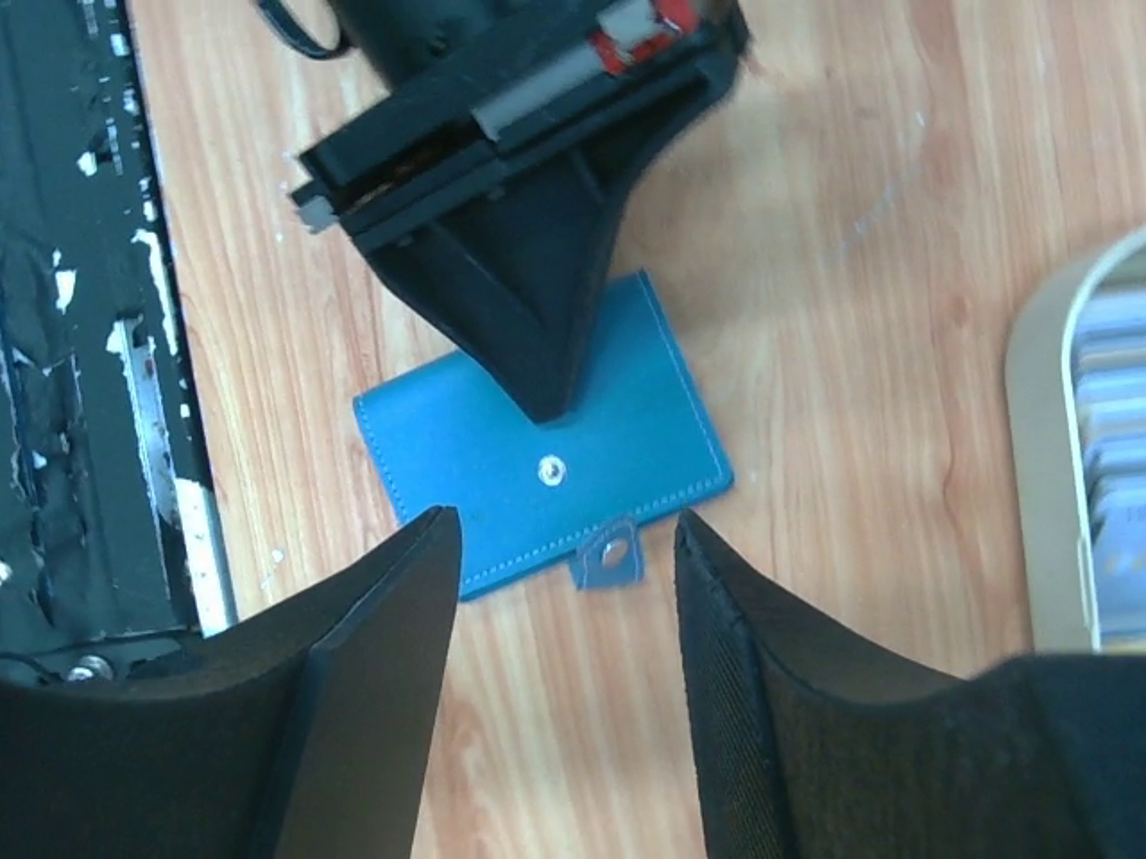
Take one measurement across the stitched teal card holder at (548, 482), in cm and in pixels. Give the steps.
True span: about 10.3 cm
Opposite edges: (394, 506), (689, 377)
Apparent span = sqrt((689 - 394)^2 + (506 - 377)^2) = 322 px
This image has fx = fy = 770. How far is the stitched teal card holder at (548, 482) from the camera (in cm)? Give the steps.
Depth = focal length * true span / apparent span = 770 * 10.3 / 322 = 24.6 cm
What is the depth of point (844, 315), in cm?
25.2
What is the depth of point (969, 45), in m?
0.245
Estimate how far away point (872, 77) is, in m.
0.248
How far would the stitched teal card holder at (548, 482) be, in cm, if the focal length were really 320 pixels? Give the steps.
Depth = focal length * true span / apparent span = 320 * 10.3 / 322 = 10.2 cm
